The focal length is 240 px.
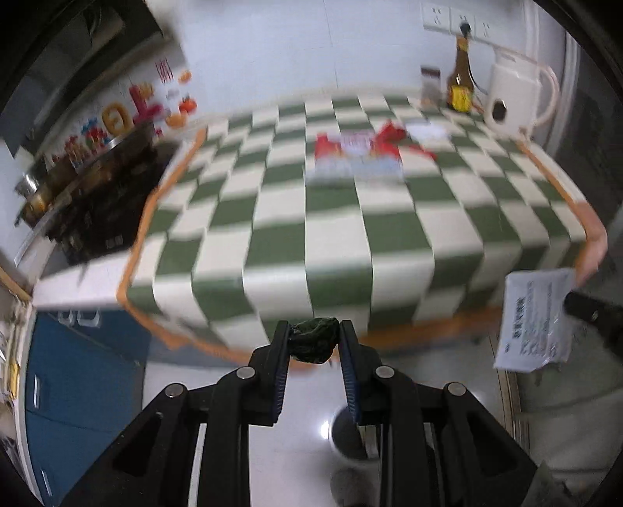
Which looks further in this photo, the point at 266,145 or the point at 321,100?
the point at 321,100

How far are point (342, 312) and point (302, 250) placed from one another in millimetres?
98

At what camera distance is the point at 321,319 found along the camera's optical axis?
0.126 m

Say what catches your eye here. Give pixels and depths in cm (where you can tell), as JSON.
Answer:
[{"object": "small dark green crumpled wad", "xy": [312, 344], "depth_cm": 11.8}, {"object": "folded white cloth", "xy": [426, 130], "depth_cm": 41.0}, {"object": "blue cabinet", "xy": [74, 385]}, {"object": "white kettle", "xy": [516, 99]}, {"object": "brown sauce bottle", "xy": [460, 84], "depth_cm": 39.5}, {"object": "round bin", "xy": [348, 436], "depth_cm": 63.2}]

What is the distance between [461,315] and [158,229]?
54.1cm

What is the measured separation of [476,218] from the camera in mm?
267

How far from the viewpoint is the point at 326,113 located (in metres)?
0.507

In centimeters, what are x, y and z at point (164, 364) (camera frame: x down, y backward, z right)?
(52.6, -100.3, -78.2)

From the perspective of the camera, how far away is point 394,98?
20.93 inches

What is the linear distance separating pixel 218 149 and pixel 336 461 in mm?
1094

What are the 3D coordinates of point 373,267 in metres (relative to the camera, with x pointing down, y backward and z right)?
(0.003, -0.256, 0.066)

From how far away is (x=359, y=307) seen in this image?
0.299 meters

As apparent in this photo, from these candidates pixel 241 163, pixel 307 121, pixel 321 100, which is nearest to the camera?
pixel 241 163

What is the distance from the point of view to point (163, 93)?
462 mm

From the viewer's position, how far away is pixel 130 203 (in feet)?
1.414

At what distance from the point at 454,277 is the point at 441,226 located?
67mm

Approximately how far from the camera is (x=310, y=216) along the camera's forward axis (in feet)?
1.013
